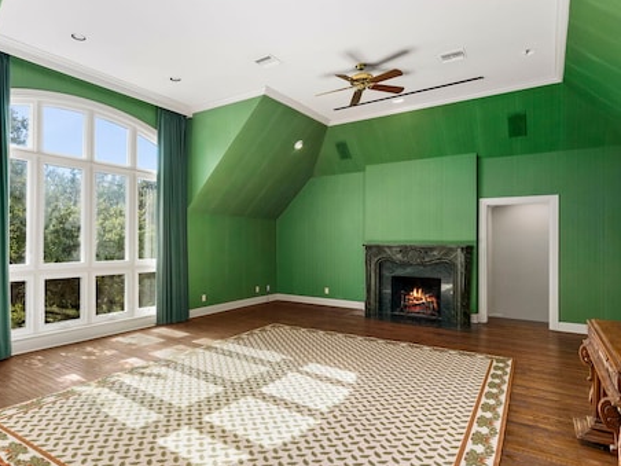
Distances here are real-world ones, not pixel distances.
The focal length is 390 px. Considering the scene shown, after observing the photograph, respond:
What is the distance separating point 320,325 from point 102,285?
11.1 feet

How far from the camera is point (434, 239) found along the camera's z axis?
7226 millimetres

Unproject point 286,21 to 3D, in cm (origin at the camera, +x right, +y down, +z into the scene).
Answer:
(-25, -202, 377)

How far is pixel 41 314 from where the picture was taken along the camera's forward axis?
461 centimetres

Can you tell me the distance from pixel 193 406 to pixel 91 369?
1.57 meters

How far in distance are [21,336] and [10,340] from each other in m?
0.24

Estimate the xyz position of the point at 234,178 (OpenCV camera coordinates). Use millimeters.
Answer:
(-1341, -948, 6685)

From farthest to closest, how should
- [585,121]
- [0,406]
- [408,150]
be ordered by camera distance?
1. [408,150]
2. [585,121]
3. [0,406]

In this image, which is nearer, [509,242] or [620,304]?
[620,304]

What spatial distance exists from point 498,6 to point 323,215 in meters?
5.22

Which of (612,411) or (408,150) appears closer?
(612,411)

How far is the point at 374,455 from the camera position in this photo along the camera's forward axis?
257cm

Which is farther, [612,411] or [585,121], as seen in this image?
[585,121]

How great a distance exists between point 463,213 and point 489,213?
0.46 metres

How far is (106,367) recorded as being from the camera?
401 cm

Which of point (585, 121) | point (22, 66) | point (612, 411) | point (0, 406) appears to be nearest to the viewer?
point (612, 411)

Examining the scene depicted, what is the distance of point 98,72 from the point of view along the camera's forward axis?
4.81 m

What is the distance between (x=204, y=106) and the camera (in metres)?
6.19

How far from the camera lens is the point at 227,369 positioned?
4106 millimetres

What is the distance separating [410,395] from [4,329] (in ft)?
14.3

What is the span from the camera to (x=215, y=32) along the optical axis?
3.91 metres

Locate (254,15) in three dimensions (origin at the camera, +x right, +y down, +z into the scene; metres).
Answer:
(-0.53, -2.02, 3.65)

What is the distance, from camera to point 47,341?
15.2 feet
